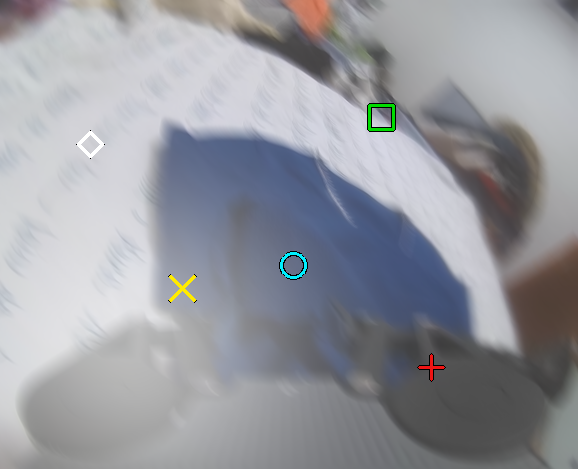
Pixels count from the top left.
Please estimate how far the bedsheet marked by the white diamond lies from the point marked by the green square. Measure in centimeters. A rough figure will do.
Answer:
91
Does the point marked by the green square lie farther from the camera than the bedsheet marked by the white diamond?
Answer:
Yes.
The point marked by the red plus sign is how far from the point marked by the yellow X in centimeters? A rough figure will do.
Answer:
14
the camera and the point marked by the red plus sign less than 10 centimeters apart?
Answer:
Yes.
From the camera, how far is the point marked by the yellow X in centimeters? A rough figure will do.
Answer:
16
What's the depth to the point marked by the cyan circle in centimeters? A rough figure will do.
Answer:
17
